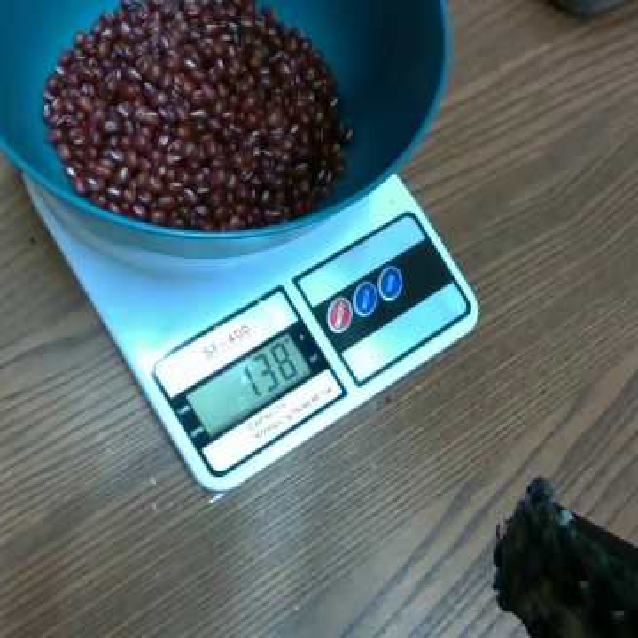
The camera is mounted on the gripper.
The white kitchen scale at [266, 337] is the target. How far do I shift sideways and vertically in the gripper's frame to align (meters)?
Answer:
Right: 0.01 m; down: 0.04 m.
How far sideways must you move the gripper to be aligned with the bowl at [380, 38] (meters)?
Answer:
Right: 0.06 m.
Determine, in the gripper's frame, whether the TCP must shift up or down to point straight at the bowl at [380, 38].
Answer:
Up.
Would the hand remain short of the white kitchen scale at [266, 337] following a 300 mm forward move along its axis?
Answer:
No.
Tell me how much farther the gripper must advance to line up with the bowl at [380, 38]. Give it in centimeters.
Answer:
~19 cm.
